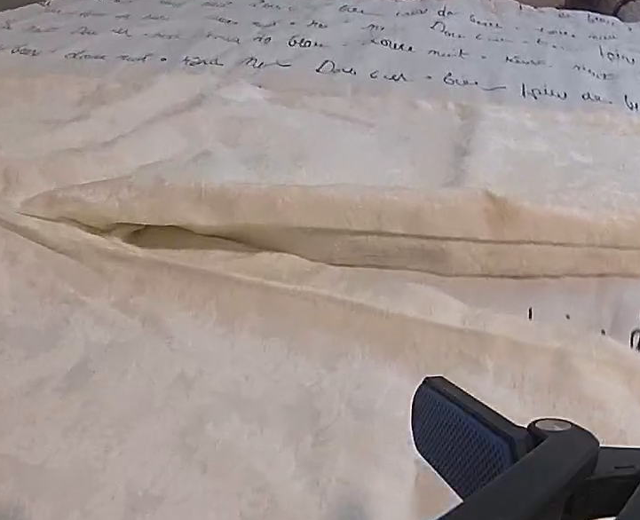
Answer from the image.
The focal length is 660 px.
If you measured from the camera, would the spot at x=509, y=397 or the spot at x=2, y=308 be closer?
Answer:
the spot at x=509, y=397
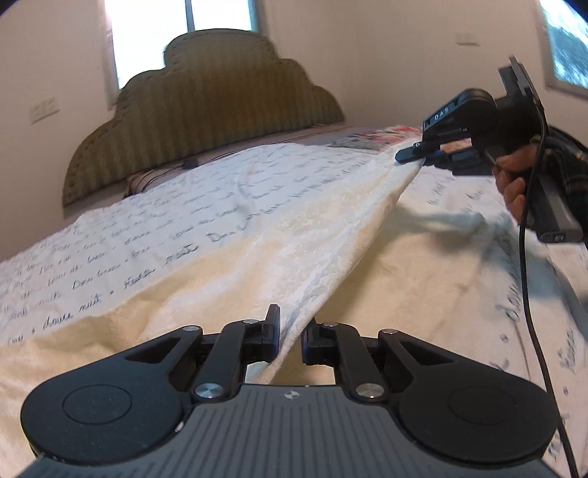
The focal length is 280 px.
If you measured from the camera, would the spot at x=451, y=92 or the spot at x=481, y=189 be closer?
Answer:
the spot at x=481, y=189
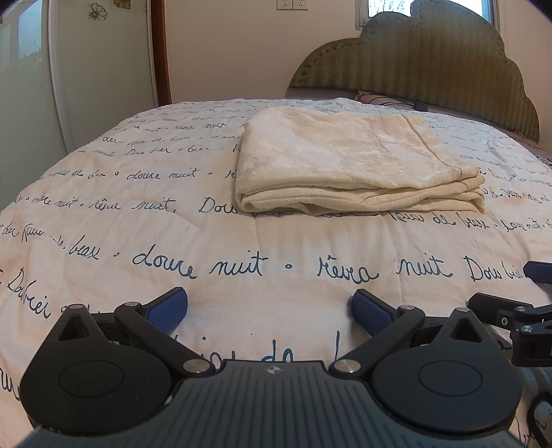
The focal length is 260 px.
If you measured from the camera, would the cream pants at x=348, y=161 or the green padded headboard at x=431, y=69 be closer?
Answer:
the cream pants
